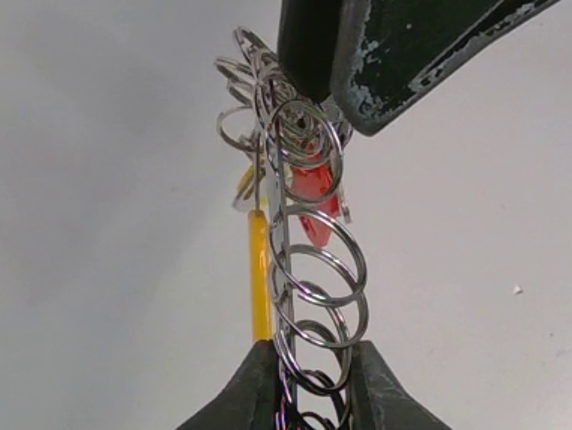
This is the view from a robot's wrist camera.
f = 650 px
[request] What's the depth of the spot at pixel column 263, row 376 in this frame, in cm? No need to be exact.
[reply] 11 centimeters.
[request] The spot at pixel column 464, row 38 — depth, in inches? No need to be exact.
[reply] 5 inches.
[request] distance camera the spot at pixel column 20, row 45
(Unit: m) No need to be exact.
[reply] 0.41 meters.
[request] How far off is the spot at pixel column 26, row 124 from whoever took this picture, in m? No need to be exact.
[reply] 0.39 meters.
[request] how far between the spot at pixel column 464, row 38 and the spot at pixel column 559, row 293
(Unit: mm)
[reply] 248 millimeters.
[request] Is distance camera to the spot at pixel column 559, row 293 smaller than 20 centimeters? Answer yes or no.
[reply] No.
